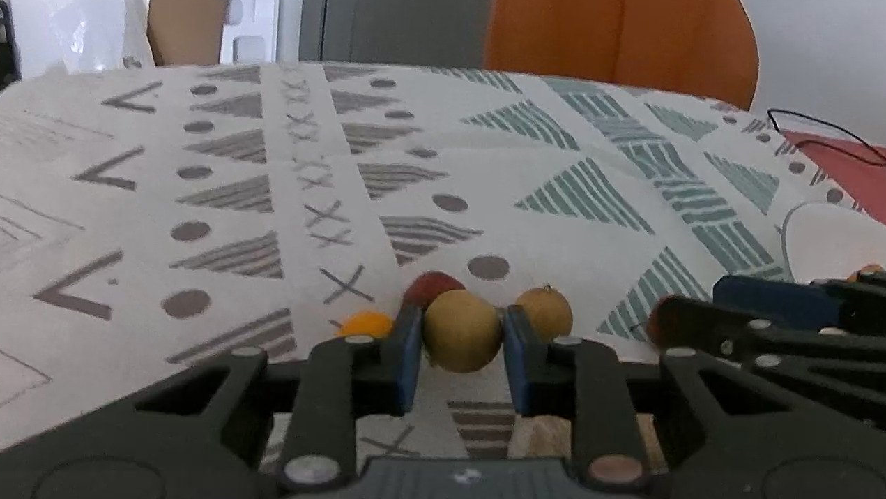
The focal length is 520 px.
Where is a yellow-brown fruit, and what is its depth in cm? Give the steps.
Pixel: (461, 322)
Edges: (441, 367), (480, 298)
Span in the image = √((480 - 441)² + (367 - 298)²) = 79 px
Physical span ≈ 2.2 cm
Depth = focal length × physical span / span in the image = 520 × 2.2 / 79 = 14.5 cm
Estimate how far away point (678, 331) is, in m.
0.18
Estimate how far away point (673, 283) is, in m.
0.24
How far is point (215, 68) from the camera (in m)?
0.34
